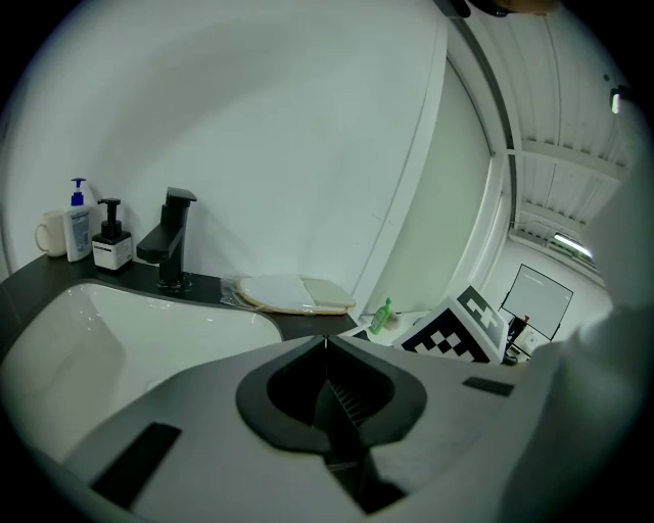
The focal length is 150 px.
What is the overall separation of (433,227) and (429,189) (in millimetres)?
279

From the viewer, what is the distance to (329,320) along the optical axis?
1.109 feet

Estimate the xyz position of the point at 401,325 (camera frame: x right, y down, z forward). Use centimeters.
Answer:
(57.2, 50.2, 107.6)

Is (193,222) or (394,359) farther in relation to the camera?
(193,222)

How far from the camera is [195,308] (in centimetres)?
22.3

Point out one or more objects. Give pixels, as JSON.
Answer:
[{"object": "black faucet", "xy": [169, 240]}]

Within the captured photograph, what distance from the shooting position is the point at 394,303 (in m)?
1.073

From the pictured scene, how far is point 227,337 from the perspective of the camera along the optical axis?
0.817 ft

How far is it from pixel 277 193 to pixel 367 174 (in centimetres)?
24.7

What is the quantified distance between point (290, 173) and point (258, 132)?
0.112 m

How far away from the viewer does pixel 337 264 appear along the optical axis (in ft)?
1.503

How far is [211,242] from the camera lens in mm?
289

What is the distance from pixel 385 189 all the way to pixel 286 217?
0.306 meters

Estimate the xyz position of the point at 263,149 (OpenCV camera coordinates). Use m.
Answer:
(-0.132, -0.230, 0.264)

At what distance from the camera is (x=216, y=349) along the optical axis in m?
0.232

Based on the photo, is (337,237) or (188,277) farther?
(337,237)

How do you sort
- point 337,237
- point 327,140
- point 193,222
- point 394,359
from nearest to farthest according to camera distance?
point 394,359, point 193,222, point 327,140, point 337,237

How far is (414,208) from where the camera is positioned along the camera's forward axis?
0.763 metres
